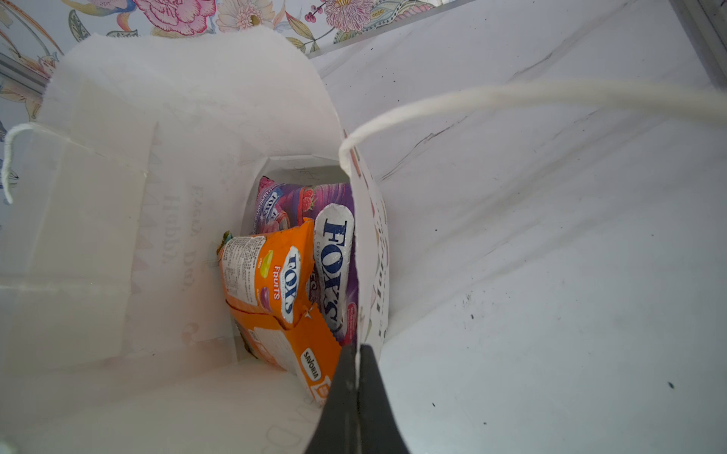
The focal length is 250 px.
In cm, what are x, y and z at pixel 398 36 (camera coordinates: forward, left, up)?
(43.8, -7.7, 28.8)

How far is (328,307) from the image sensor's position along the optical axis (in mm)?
178

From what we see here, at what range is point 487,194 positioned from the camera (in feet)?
1.028

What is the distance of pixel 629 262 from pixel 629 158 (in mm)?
107

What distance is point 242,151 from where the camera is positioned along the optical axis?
9.03 inches

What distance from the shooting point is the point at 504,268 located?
0.285m

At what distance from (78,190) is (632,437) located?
44.4 centimetres

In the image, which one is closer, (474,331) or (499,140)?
(474,331)

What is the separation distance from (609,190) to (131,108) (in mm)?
432

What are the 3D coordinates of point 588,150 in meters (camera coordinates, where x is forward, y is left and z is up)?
(0.289, -0.268, 0.069)

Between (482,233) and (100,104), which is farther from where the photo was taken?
(482,233)

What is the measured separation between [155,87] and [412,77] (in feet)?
1.153

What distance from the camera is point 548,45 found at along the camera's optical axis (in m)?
0.340

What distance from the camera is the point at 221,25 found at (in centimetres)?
49.5

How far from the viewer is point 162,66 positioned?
0.148 meters

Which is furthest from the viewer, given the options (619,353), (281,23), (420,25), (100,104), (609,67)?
(281,23)

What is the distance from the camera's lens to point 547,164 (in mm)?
300

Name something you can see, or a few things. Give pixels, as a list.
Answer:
- paper bag [118, 235]
